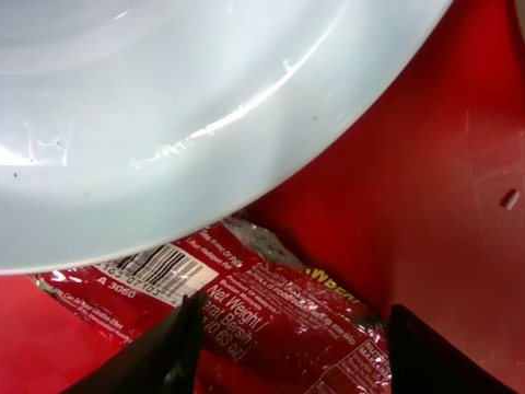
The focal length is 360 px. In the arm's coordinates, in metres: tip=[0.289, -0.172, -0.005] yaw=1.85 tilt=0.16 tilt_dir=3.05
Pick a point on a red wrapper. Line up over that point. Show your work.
Red wrapper: at (270, 312)
Spot straight below the gripper: (289, 324)
Error right in the image: about -0.005 m
Error up in the image: about 0.005 m
Image right, in the arm's axes = (cos(yaw), sin(yaw)) = (cos(1.85), sin(1.85)) = (-0.276, 0.961)
Image up, in the arm's axes = (-sin(yaw), cos(yaw)) = (-0.961, -0.276)
Move = error right * image right + error up * image up = -0.005 * (-0.276, 0.961) + 0.005 * (-0.961, -0.276) = (-0.003, -0.006) m
New position = tip + move = (0.289, -0.172) + (-0.003, -0.006) = (0.286, -0.178) m
Distance to move = sqrt((-0.003)^2 + (-0.006)^2) = 0.007 m
Lined up before moving (within 0.02 m)? 0.007 < 0.02, so yes
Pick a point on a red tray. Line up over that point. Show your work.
Red tray: at (491, 197)
Spot straight below the gripper: (289, 324)
Error right in the image: about 0.052 m
Error up in the image: about 0.034 m
Image right, in the arm's axes = (cos(yaw), sin(yaw)) = (cos(1.85), sin(1.85)) = (-0.276, 0.961)
Image up, in the arm's axes = (-sin(yaw), cos(yaw)) = (-0.961, -0.276)
Move = error right * image right + error up * image up = 0.052 * (-0.276, 0.961) + 0.034 * (-0.961, -0.276) = (-0.047, 0.041) m
New position = tip + move = (0.289, -0.172) + (-0.047, 0.041) = (0.242, -0.131) m
Distance to move = sqrt((-0.047)^2 + 0.041^2) = 0.062 m
Lined up before moving (within 0.02 m)? 0.062 >= 0.02, so no
